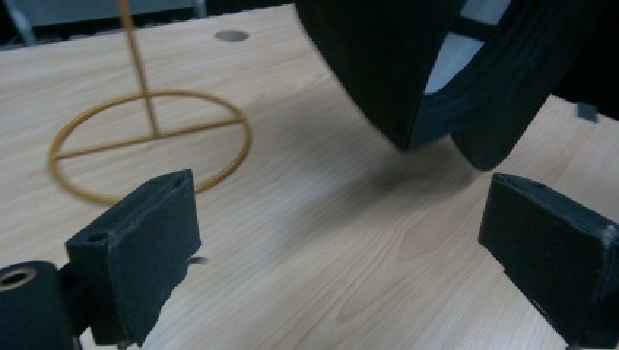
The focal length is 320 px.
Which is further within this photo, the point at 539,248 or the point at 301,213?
the point at 301,213

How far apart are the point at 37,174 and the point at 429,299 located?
28.8 cm

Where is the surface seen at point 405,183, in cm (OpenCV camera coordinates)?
(8.0, 0.7, 26.2)

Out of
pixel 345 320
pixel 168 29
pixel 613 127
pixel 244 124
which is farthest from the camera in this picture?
pixel 168 29

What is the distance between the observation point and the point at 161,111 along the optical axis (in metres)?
0.305

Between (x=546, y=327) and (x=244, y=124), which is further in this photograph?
(x=244, y=124)

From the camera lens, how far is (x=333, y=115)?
0.327 metres

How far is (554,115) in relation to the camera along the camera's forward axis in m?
0.375

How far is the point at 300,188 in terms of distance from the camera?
246 mm

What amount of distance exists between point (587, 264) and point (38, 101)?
1.328ft

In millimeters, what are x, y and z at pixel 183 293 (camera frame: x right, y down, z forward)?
(-70, 67, 177)

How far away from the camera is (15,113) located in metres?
0.284

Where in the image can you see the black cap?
(408, 66)

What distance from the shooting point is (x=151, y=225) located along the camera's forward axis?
0.070 m

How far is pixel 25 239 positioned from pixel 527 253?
0.256 metres

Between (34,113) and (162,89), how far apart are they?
112 millimetres

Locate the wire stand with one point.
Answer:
(149,134)

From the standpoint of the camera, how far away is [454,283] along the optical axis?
197 mm

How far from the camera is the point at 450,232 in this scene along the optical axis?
22.7 cm
